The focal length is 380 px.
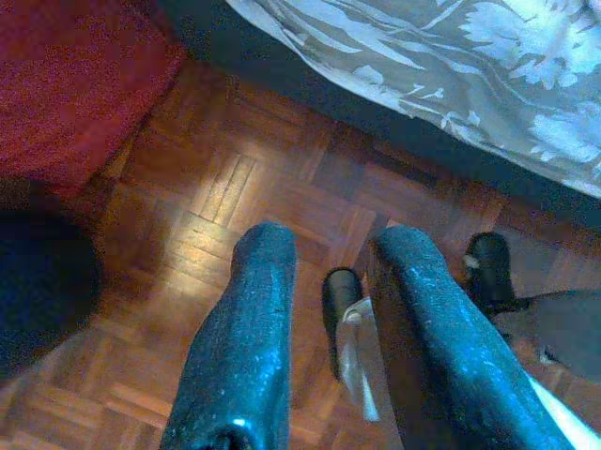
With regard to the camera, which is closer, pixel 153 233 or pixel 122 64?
pixel 122 64

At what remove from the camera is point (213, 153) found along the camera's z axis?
0.629 m

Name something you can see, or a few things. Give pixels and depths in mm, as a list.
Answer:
- parquet floor [215, 187]: 635 mm

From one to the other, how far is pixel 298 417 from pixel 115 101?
1.926ft

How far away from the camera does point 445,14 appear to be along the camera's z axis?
25.6cm

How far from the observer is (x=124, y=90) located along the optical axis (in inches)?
19.85

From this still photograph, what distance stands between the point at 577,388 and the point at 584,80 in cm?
65.7

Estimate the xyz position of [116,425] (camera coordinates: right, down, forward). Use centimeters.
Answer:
(-31.7, 34.3, 66.3)

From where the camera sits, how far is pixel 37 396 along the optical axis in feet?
2.184

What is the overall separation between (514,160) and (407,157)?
229 mm

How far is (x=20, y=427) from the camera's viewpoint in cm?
66.9

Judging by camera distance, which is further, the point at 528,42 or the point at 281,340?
the point at 528,42

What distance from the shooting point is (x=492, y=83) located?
0.308m

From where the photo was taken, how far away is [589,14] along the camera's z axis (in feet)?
0.736

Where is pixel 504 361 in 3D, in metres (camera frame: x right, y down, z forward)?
(0.031, 0.020, 0.057)

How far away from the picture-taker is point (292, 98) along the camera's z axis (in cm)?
62.2

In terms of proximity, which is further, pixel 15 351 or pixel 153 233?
pixel 153 233

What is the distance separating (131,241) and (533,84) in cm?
59.8
